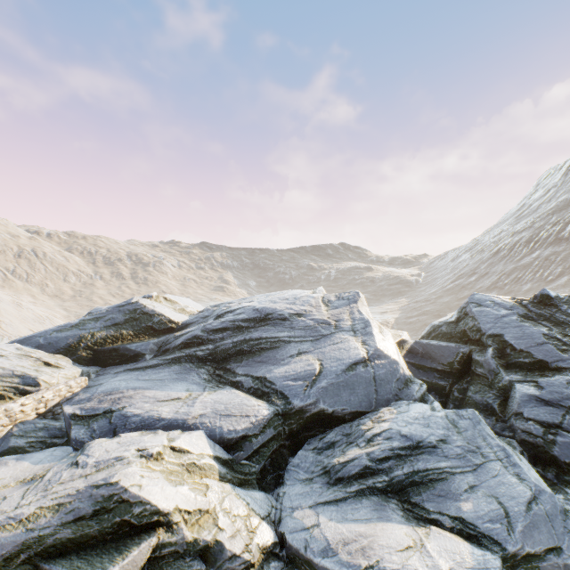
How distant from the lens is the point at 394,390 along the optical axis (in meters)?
11.2

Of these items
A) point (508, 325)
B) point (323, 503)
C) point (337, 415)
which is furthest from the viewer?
point (508, 325)

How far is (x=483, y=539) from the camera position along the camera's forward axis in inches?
228

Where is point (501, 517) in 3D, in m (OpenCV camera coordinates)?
(4.60, 4.94, 6.05)

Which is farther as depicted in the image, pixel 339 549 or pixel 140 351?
pixel 140 351

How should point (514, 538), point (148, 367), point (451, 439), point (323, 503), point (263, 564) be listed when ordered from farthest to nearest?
point (148, 367)
point (451, 439)
point (323, 503)
point (263, 564)
point (514, 538)

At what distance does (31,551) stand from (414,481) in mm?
8226

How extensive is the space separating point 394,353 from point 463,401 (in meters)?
4.18

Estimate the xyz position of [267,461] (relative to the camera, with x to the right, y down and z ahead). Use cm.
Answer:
(-59, 601, 969)

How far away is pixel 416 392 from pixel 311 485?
18.4 ft

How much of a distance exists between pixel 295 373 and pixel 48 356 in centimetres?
1315

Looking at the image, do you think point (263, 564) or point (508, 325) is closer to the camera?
point (263, 564)

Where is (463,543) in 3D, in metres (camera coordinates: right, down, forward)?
(3.59, 5.20, 5.73)

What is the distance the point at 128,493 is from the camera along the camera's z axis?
5.79 meters

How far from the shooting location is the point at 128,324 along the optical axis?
711 inches

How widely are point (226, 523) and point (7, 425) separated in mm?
9757

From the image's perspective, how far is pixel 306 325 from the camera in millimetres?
14859

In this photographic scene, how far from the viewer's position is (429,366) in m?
14.3

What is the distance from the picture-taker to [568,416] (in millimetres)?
8609

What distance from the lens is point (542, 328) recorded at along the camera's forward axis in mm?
11594

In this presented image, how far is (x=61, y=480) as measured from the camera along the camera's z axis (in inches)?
251

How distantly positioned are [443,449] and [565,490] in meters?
3.27
